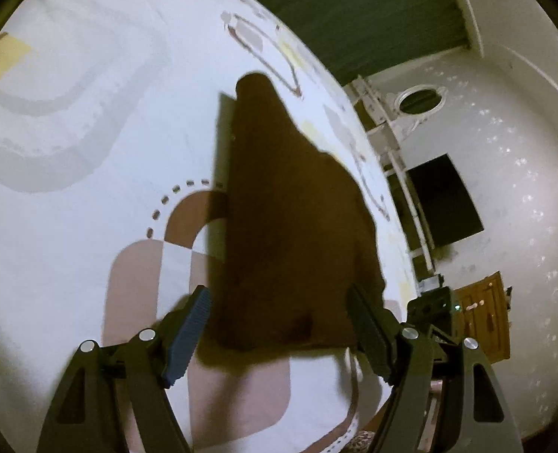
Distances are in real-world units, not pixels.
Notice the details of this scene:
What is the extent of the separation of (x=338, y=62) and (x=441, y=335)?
309.4 cm

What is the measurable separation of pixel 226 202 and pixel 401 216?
1930mm

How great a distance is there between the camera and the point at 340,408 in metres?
0.177

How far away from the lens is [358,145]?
0.762m

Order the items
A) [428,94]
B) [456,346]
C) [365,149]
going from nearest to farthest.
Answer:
[456,346] < [365,149] < [428,94]

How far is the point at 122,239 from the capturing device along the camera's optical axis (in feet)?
0.308

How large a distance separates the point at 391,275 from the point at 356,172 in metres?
0.269

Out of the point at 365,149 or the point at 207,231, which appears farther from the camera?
the point at 365,149

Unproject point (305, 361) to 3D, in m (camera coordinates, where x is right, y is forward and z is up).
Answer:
(0.023, 0.167, -0.113)

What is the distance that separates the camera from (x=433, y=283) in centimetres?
146.4

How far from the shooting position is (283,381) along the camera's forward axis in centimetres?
14.0

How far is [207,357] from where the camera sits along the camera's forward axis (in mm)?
105

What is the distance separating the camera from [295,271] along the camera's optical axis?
13.4cm

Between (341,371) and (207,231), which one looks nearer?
(207,231)

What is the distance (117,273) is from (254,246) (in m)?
0.078

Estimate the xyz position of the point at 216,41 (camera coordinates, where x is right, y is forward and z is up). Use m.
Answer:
(-0.092, 0.246, 0.276)

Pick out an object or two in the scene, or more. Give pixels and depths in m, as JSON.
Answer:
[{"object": "dark brown fabric garment", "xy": [294, 217], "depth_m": 0.142}]

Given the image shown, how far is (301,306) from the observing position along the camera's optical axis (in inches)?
5.21
